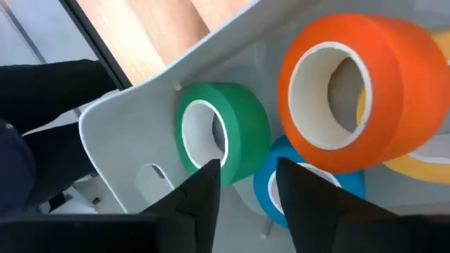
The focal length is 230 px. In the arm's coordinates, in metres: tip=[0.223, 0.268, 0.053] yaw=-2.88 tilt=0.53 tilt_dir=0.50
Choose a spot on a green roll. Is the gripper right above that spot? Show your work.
Green roll: at (239, 126)
Going straight down, the gripper lands at: (280, 126)
Gap right in the picture ≈ -0.014 m
Gap up in the picture ≈ 0.010 m
Picture right, in the arm's axes = (cos(yaw), sin(yaw)) = (cos(-2.88), sin(-2.88)) = (-0.966, -0.259)
Picture up, in the arm's axes = (-sin(yaw), cos(yaw)) = (0.259, -0.966)
Move = gap right · picture right + gap up · picture up = -0.014 · (-0.966, -0.259) + 0.010 · (0.259, -0.966) = (0.016, -0.006) m
Goal = tip + move = (0.223, 0.268) + (0.016, -0.006) = (0.239, 0.262) m
Distance to move = √(0.016² + (-0.006)²) = 0.017 m
Lined up (within 0.02 m)? 0.017 < 0.02, so yes
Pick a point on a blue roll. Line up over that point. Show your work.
Blue roll: at (266, 175)
Going straight down, the gripper lands at: (280, 126)
Gap right in the picture ≈ 0.001 m
Gap up in the picture ≈ -0.025 m
Picture right, in the arm's axes = (cos(yaw), sin(yaw)) = (cos(-2.88), sin(-2.88)) = (-0.966, -0.259)
Picture up, in the arm's axes = (-sin(yaw), cos(yaw)) = (0.259, -0.966)
Move = gap right · picture right + gap up · picture up = 0.001 · (-0.966, -0.259) + (-0.025) · (0.259, -0.966) = (-0.007, 0.024) m
Goal = tip + move = (0.223, 0.268) + (-0.007, 0.024) = (0.216, 0.292) m
Distance to move = √((-0.007)² + 0.024²) = 0.025 m
Lined up before the move (within 0.02 m)? 0.025 ≥ 0.02, so no
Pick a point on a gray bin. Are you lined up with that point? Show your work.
Gray bin: at (133, 120)
Going straight down, the gripper lands at: (280, 126)
Gap right in the picture ≈ -0.067 m
Gap up in the picture ≈ 0.012 m
Picture right, in the arm's axes = (cos(yaw), sin(yaw)) = (cos(-2.88), sin(-2.88)) = (-0.966, -0.259)
Picture up, in the arm's axes = (-sin(yaw), cos(yaw)) = (0.259, -0.966)
Move = gap right · picture right + gap up · picture up = -0.067 · (-0.966, -0.259) + 0.012 · (0.259, -0.966) = (0.068, 0.006) m
Goal = tip + move = (0.223, 0.268) + (0.068, 0.006) = (0.291, 0.274) m
Distance to move = √(0.068² + 0.006²) = 0.068 m
Lined up (within 0.02 m)? 0.068 ≥ 0.02, so no
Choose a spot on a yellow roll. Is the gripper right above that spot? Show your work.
Yellow roll: at (422, 163)
Going straight down, the gripper lands at: (280, 126)
Gap right in the picture ≈ 0.071 m
Gap up in the picture ≈ 0.004 m
Picture right, in the arm's axes = (cos(yaw), sin(yaw)) = (cos(-2.88), sin(-2.88)) = (-0.966, -0.259)
Picture up, in the arm's axes = (-sin(yaw), cos(yaw)) = (0.259, -0.966)
Move = gap right · picture right + gap up · picture up = 0.071 · (-0.966, -0.259) + 0.004 · (0.259, -0.966) = (-0.068, -0.022) m
Goal = tip + move = (0.223, 0.268) + (-0.068, -0.022) = (0.155, 0.246) m
Distance to move = √((-0.068)² + (-0.022)²) = 0.071 m
Lined up (within 0.02 m)? 0.071 ≥ 0.02, so no
